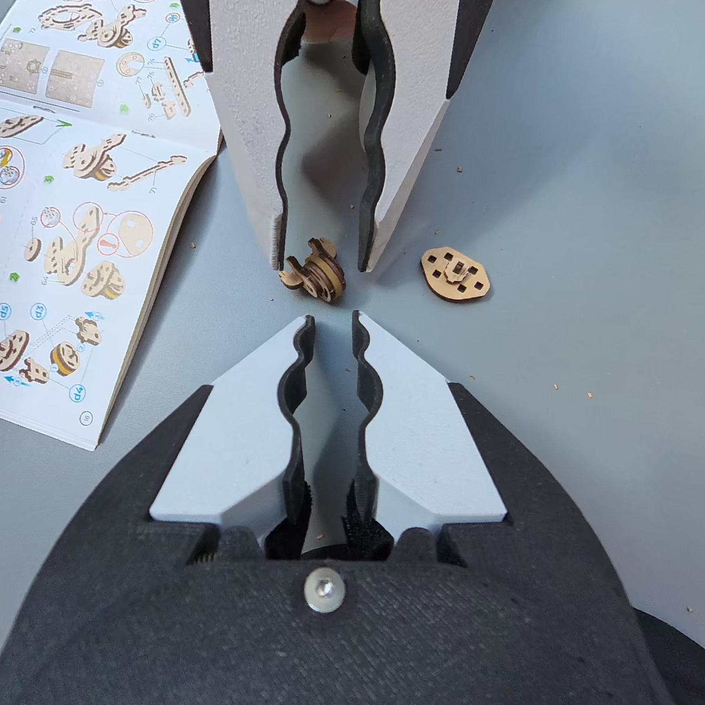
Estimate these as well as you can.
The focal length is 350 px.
Query: Is it more than 0.3 m from the camera to the surface at (663,232)?
Result: No
Query: How far back from the lens is the surface at (164,511)?
Result: Maybe 0.063 m.
Query: How far does the camera sit from the surface at (549,355)?
Result: The depth is 0.156 m.
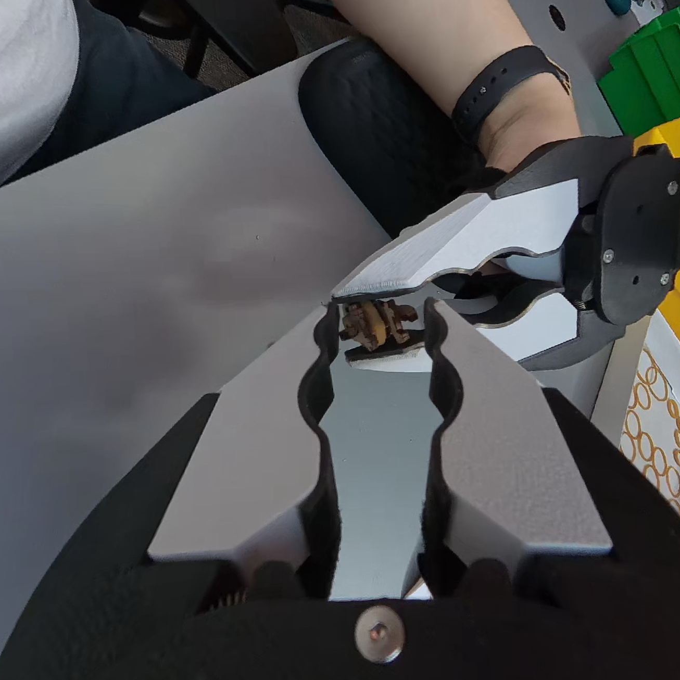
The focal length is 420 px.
Query: Is it more than 0.2 m from the camera to the surface at (318,92)?
Result: Yes
Query: How far back from the lens is the surface at (163,329)?
Result: Maybe 0.197 m.
Query: How far does the camera sit from the surface at (394,613)?
Result: The depth is 0.052 m.
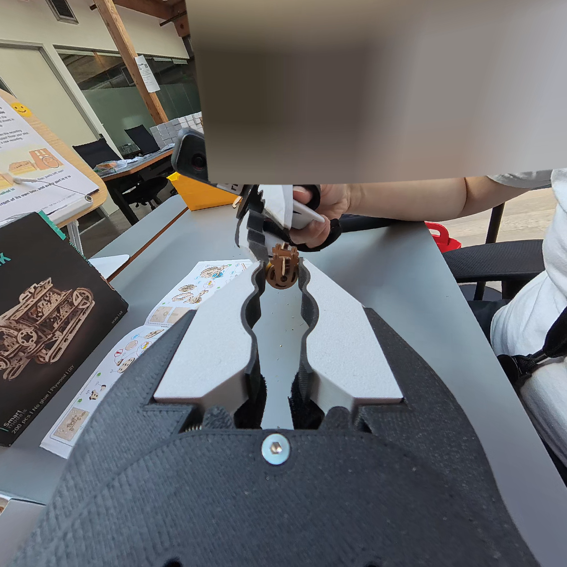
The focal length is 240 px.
Query: Is it more than 0.27 m from the camera to the surface at (560,509)?
Result: No
Query: How far back from the lens is the surface at (475,255)?
Result: Maybe 0.438 m.
Query: How far does the camera sit from the surface at (47,86)?
Result: The depth is 3.705 m.
